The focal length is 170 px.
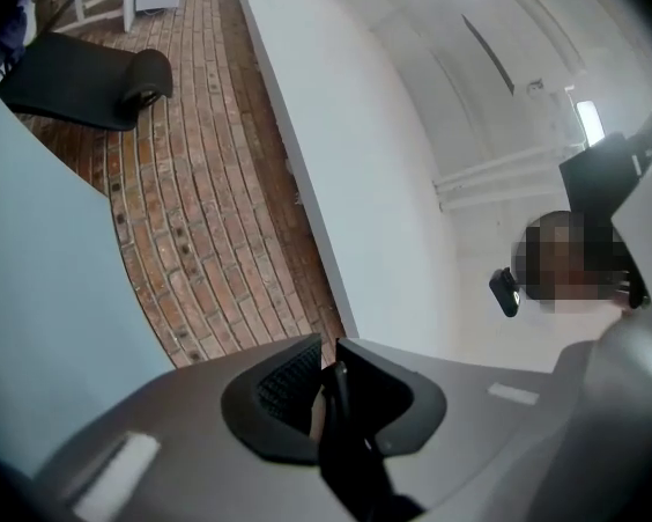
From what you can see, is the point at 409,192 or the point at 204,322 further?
the point at 409,192

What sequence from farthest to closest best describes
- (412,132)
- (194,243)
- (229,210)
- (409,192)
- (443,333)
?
(443,333) > (412,132) > (409,192) > (229,210) > (194,243)

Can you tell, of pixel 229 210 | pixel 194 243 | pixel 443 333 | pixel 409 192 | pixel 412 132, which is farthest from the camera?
pixel 443 333

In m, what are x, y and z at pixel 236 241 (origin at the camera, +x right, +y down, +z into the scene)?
(-0.318, -0.068, 0.579)

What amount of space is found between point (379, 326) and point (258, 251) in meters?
0.650

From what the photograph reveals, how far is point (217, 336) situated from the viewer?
21.02 inches

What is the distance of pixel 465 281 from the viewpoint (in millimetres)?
1630

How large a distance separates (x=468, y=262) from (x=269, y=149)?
201.6 cm

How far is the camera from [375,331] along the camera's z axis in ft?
2.596

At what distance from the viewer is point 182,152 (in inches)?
17.60

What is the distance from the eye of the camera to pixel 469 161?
1172 millimetres

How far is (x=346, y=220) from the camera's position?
2.263 ft

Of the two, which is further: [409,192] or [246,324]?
[409,192]

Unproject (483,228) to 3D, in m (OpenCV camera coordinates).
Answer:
(1.508, -0.294, 1.320)

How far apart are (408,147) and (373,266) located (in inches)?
39.31

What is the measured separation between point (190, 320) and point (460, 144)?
219.8 centimetres

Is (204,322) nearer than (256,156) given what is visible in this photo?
Yes

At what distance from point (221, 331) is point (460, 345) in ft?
8.496

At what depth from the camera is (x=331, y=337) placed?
82.2 cm

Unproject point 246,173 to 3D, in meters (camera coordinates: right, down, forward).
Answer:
(-0.305, -0.335, 0.593)

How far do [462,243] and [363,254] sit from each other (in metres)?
1.477

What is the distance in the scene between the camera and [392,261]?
87.4 centimetres

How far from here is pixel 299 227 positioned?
73.0 cm
